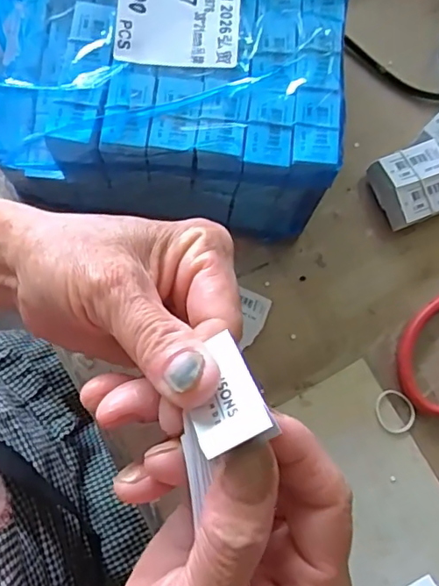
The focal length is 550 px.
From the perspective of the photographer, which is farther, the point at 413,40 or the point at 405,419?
the point at 413,40

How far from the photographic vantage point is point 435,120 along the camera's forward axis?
332mm

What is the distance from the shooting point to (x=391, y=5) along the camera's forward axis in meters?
0.374

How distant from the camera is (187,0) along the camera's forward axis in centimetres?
27.4

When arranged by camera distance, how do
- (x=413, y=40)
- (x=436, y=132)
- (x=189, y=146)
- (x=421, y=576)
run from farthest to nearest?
(x=413, y=40) → (x=436, y=132) → (x=421, y=576) → (x=189, y=146)

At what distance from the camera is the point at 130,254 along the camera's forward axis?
0.193m

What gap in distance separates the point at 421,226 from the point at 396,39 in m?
0.128

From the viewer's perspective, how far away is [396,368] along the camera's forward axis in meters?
0.313

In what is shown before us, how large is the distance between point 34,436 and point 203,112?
26.5 cm

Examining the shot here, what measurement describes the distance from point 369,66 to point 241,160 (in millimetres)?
154

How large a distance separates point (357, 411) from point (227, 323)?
0.155 metres

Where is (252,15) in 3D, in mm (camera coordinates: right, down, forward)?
(16, -136, 274)

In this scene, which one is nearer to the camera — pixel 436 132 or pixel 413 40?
pixel 436 132

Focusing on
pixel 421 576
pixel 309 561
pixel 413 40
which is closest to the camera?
pixel 309 561

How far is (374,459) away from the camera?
30.0 cm

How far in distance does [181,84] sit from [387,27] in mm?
180

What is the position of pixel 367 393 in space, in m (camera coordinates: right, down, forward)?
(0.083, 0.057, 0.309)

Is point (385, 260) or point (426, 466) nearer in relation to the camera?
point (426, 466)

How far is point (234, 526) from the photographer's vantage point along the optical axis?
6.10 inches

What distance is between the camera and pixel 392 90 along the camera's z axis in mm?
357

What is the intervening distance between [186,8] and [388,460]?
0.846 ft

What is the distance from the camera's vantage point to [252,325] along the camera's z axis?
0.304 m

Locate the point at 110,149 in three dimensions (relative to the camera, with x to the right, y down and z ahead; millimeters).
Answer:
(-51, -67, 257)
